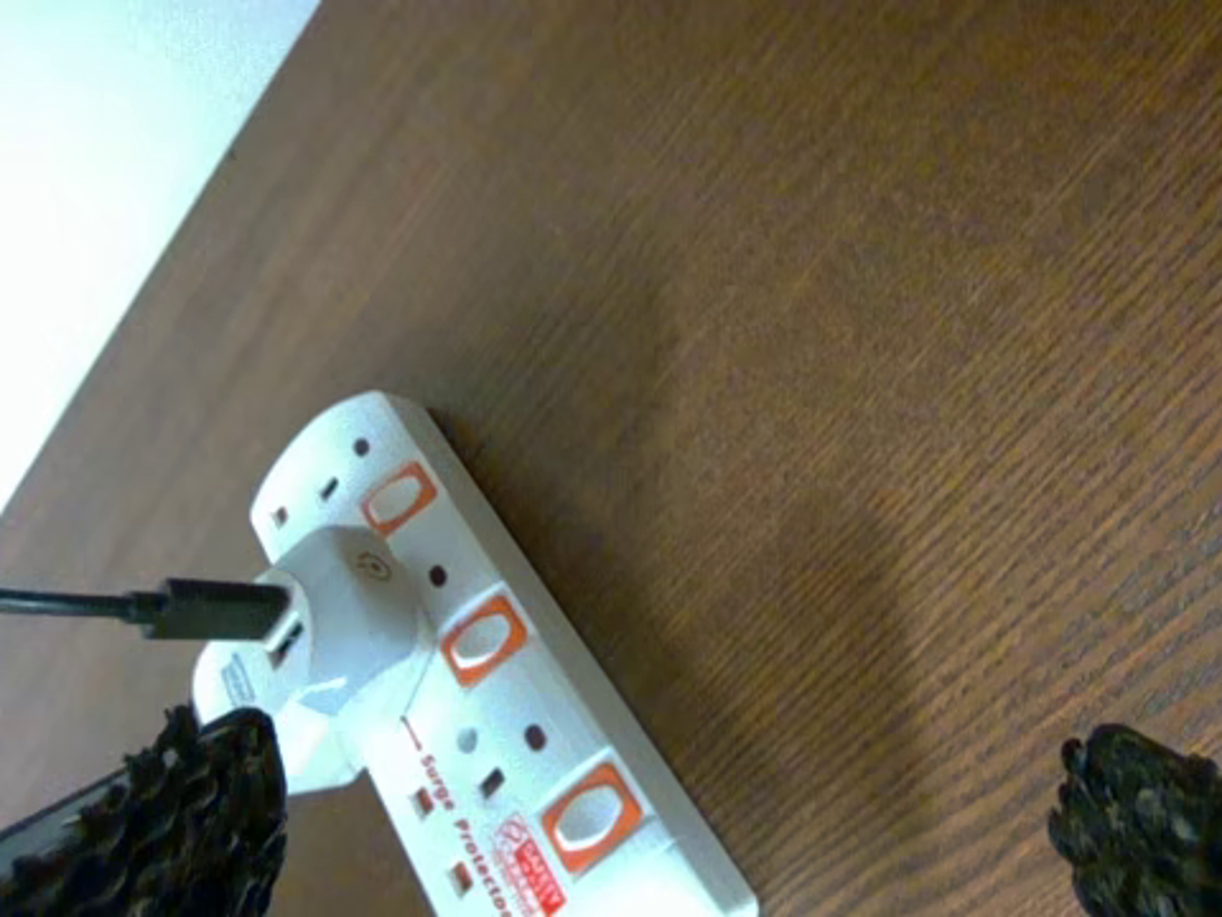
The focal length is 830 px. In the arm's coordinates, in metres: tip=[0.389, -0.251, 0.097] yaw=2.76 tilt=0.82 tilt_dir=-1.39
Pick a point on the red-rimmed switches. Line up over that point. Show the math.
Red-rimmed switches: at (484, 638)
Going straight down, the gripper lands at: (921, 711)
Gap right in the picture ≈ -0.108 m
Gap up in the picture ≈ 0.016 m
Picture right, in the arm's axes = (cos(yaw), sin(yaw)) = (cos(2.76), sin(2.76)) = (-0.928, 0.372)
Picture up, in the arm's axes = (-sin(yaw), cos(yaw)) = (-0.372, -0.928)
Move = gap right × picture right + gap up × picture up = -0.108 × (-0.928, 0.372) + 0.016 × (-0.372, -0.928) = (0.094, -0.055) m
Target = tip + move = (0.389, -0.251) + (0.094, -0.055) = (0.483, -0.306) m
Distance to move = √(0.094² + (-0.055)²) = 0.109 m
Lined up to begin with (within 0.02 m)? 0.109 ≥ 0.02, so no
